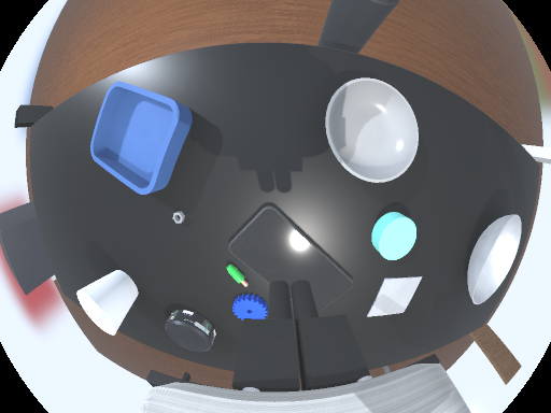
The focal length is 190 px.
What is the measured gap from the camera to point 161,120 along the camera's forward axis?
18.4 centimetres

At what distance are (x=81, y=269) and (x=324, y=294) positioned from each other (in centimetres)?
53.3

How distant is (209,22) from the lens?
0.809 meters

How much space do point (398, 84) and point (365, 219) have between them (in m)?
0.174

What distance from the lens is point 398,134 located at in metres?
0.170

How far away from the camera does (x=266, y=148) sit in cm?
19.2

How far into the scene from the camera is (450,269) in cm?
22.4

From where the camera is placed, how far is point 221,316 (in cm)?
25.8

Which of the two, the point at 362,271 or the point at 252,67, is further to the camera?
the point at 362,271

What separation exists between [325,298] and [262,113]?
0.783 feet

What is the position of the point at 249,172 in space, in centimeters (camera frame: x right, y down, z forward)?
(-2.8, -3.6, 20.0)

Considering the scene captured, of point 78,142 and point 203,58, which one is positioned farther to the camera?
point 78,142

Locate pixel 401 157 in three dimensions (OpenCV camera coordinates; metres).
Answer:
(0.135, -0.052, 0.169)

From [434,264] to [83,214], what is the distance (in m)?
0.618

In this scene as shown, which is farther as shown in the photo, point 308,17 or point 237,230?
point 308,17

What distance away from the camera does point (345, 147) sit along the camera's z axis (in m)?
0.182

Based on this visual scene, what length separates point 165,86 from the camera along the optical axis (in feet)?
0.574
